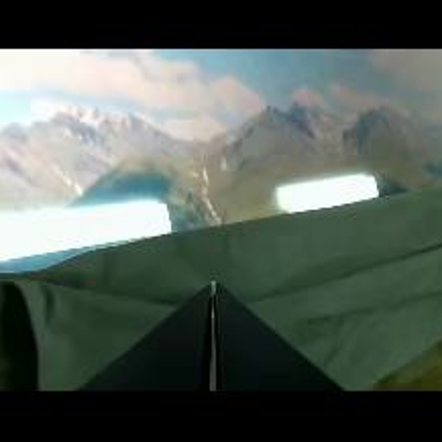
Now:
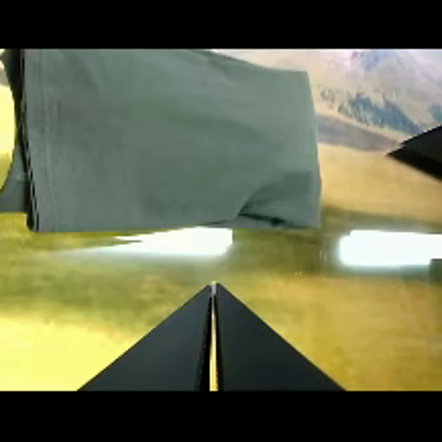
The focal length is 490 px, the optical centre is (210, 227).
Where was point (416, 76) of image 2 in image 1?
[405, 134]
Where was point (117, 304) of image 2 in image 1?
out of view
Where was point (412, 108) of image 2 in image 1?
[409, 176]
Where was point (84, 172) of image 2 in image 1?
out of view
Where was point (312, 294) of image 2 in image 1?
out of view
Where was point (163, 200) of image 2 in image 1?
out of view
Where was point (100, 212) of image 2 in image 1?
out of view
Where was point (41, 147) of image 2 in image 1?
out of view
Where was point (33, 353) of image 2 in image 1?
out of view
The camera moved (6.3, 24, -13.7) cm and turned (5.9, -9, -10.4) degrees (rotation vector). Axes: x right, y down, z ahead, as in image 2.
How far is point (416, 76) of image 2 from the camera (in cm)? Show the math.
In image 1: (405, 134)
Lens distortion: small
Without the rotation = (405, 134) rotated by (-5.9, 9, 10.4) degrees = (508, 226)
Disparity in y = 226 − 76 = 150 px
Pixels from centre = 226 − 227 = -1 px
Depth = (focal length × move down − pixels from centre × move ahead) / disparity = (490 × 24 − (-1) × (-13.7)) / 150 = (11760 − 13.7) / 150 = 11746.3 / 150 = 78.3 cm
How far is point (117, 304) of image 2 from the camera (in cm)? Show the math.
In image 1: out of view, so can't triangulate
Depth ≈ 47.0 cm
